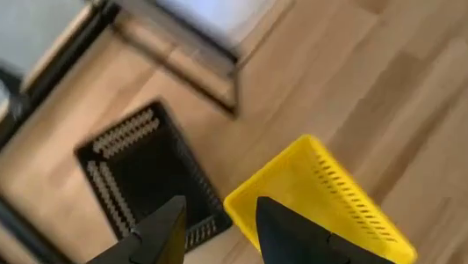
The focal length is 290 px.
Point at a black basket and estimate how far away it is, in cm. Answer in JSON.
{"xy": [151, 176], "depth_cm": 35.1}
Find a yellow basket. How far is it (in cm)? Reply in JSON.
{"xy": [321, 207], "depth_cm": 33.3}
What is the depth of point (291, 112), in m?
0.351
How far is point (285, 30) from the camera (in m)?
0.364
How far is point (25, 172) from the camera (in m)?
0.370
